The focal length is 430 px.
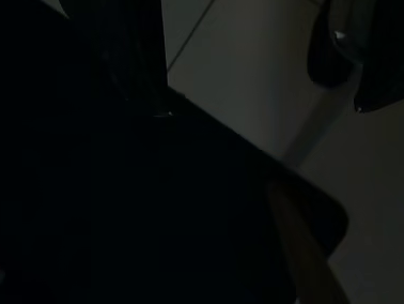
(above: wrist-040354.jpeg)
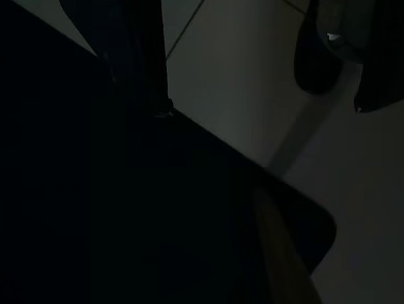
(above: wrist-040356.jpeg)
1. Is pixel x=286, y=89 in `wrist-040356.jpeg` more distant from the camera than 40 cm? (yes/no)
yes
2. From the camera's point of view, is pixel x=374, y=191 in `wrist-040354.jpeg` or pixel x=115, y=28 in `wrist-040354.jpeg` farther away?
Of pixel x=115, y=28 in `wrist-040354.jpeg` and pixel x=374, y=191 in `wrist-040354.jpeg`, the more distant from the viewpoint is pixel x=374, y=191 in `wrist-040354.jpeg`.
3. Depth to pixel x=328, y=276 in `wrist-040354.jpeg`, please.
The distance from the camera to pixel x=328, y=276 in `wrist-040354.jpeg` is 43.4 cm.
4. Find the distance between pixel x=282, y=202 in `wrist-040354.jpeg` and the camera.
Pixel x=282, y=202 in `wrist-040354.jpeg` lies at roughly 61.2 cm from the camera.
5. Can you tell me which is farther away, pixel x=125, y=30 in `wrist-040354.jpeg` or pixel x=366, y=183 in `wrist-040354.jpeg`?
Of pixel x=125, y=30 in `wrist-040354.jpeg` and pixel x=366, y=183 in `wrist-040354.jpeg`, the one with the larger depth is pixel x=366, y=183 in `wrist-040354.jpeg`.
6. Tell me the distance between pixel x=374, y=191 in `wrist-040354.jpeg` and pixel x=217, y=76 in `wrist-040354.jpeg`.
The segment joining pixel x=374, y=191 in `wrist-040354.jpeg` and pixel x=217, y=76 in `wrist-040354.jpeg` has a length of 30.9 cm.
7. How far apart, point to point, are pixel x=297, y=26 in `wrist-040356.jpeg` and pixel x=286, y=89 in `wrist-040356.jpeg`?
From pixel x=297, y=26 in `wrist-040356.jpeg` to pixel x=286, y=89 in `wrist-040356.jpeg` it is 9.5 cm.
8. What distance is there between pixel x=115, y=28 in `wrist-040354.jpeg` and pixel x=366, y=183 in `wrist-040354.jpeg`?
distance from pixel x=115, y=28 in `wrist-040354.jpeg` to pixel x=366, y=183 in `wrist-040354.jpeg` is roughly 64.9 cm
